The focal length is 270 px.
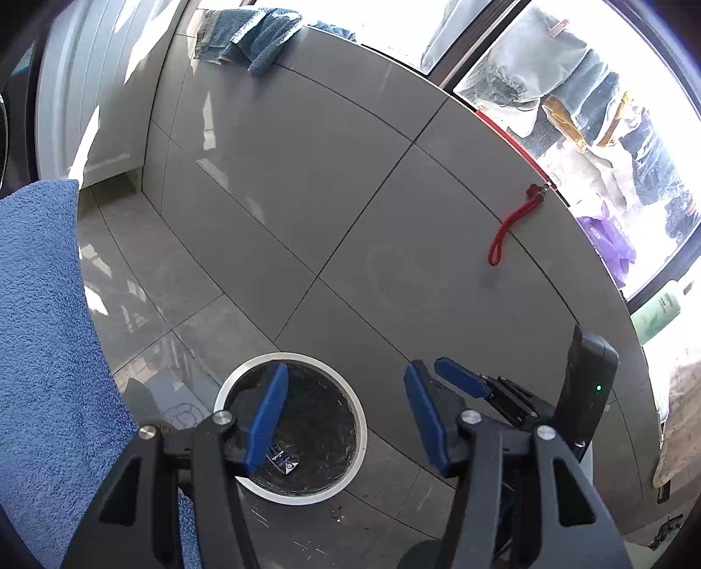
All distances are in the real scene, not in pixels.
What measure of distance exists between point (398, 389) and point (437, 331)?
19.5cm

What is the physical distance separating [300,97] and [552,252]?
437mm

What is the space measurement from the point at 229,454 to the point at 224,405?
1.044ft

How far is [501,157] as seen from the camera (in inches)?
10.27

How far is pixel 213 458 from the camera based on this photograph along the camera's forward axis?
58 mm

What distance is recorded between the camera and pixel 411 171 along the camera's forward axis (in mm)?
332

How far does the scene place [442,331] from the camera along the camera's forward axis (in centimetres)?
43.4

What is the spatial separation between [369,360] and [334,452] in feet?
0.685

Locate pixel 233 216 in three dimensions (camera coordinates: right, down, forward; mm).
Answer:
(-256, -176, 552)

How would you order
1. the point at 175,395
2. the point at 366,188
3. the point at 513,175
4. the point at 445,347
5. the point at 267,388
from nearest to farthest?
the point at 267,388, the point at 513,175, the point at 366,188, the point at 445,347, the point at 175,395

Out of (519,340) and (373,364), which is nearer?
(519,340)

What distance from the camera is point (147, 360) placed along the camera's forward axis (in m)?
0.507

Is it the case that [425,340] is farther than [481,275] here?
Yes

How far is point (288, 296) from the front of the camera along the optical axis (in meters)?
0.587

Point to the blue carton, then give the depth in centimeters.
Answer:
(281,460), 47.8 centimeters

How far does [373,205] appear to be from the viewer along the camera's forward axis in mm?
385

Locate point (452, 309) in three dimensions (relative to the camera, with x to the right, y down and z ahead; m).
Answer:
(0.168, 0.023, 0.404)

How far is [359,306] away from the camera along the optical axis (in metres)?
0.497
